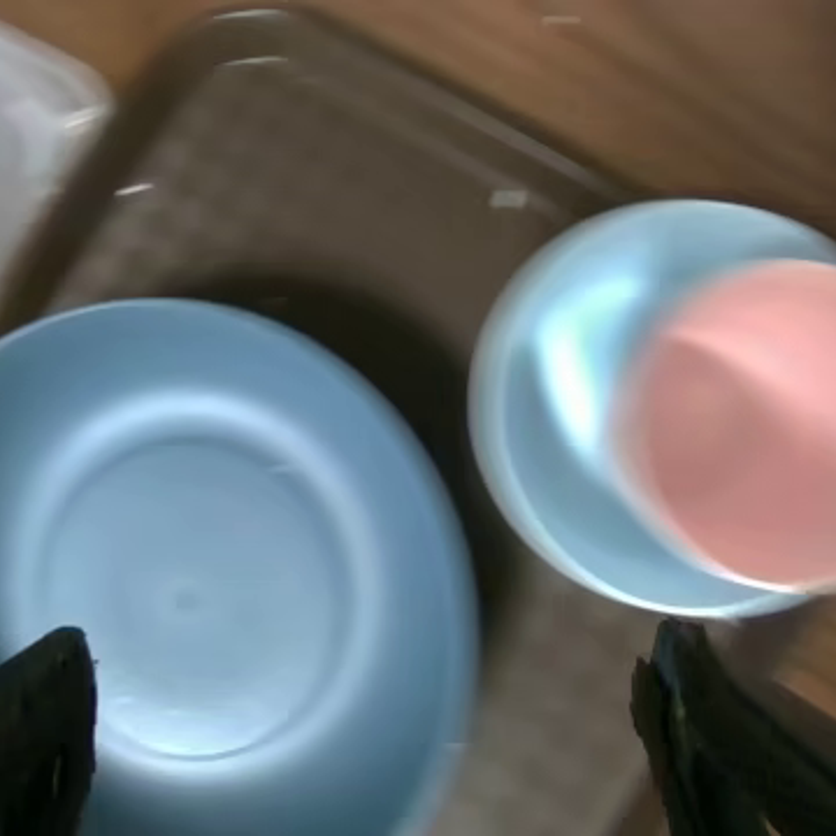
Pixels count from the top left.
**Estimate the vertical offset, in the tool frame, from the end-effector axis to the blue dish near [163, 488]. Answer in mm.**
down by 72 mm

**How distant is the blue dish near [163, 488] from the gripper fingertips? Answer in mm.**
202 mm

